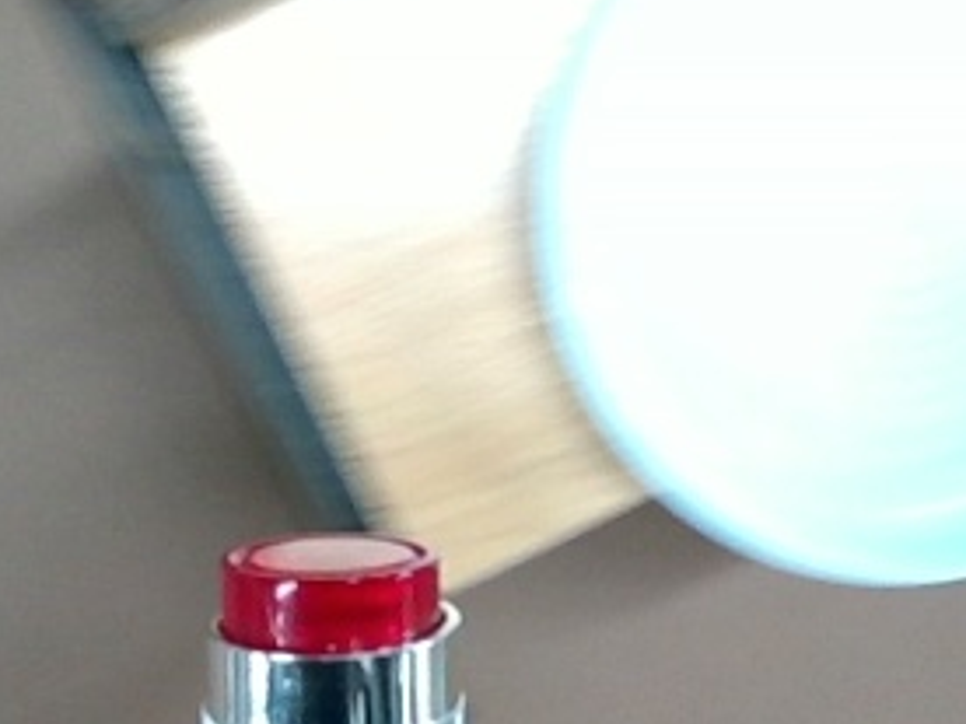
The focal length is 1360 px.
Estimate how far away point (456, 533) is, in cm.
33.8
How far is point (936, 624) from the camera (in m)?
0.532
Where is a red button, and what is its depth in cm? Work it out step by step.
Pixel: (323, 596)
Edges: (222, 592), (439, 592)
Size in pixels = 439 − 222 = 217 px
True size ≈ 2.3 cm
Distance from the camera = focal length × true size / size in pixels = 1360 × 2.3 / 217 = 14.4 cm
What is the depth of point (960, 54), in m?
0.326
